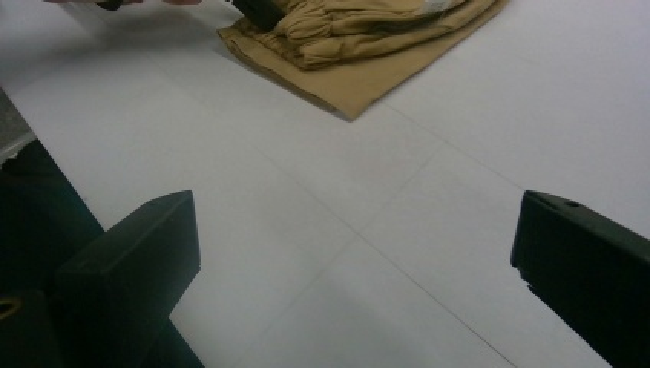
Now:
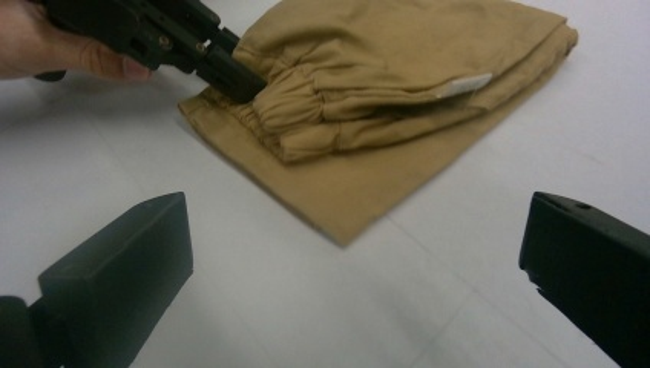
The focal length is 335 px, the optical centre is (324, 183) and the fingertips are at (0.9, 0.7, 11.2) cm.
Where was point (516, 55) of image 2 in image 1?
out of view
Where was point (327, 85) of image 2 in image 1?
[335, 6]
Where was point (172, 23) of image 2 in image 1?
out of view
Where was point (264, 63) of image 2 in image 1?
out of view
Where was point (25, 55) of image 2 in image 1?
out of view
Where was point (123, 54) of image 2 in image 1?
out of view
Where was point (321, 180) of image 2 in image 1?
[331, 78]
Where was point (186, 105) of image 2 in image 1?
[223, 31]
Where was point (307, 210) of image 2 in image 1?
[323, 97]
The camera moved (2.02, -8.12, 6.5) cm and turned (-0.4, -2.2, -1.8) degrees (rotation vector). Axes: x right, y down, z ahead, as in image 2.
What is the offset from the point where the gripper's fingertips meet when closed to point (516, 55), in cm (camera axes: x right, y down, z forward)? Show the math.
Same point in image 1: out of view, so can't triangulate
Depth ≈ 20.7 cm
Right of the camera ≈ 12.0 cm
Down from the camera ≈ -8.0 cm
From the fingertips = (right, down, depth) − fingertips = (12.0, -8.0, 20.7) − (0.9, 0.7, 11.2) = (11.1, -8.7, 9.5) cm
Between the fingers? no
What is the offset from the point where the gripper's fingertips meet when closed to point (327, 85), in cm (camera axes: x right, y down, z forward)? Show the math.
Same point in image 1: (335, 6)
Lens distortion: small
Corrected for the turn = (335, 6) rotated by (0.4, 2.2, 1.8) degrees = (354, 3)
Parallax in y = 3 − 85 = -82 px
Pixels from centre = 3 − 183 = -180 px
Depth = (focal length × move down − pixels from centre × move ahead) ÷ parallax = (335 × (-8.12) − (-180) × 6.5) ÷ (-82) = (-2720.2 − (-1170)) ÷ (-82) = -1550.2 ÷ (-82) = 18.9 cm
Right of the camera = (x − centre x) × depth ÷ focal length = (327 − 324) × 18.9 ÷ 335 = 0.2 cm
Down from the camera = (y − centre y) × depth ÷ focal length = (85 − 183) × 18.9 ÷ 335 = -5.5 cm
From the fingertips = (right, down, depth) − fingertips = (0.2, -5.5, 18.9) − (0.9, 0.7, 11.2) = (-0.7, -6.2, 7.7) cm
Between the fingers? no
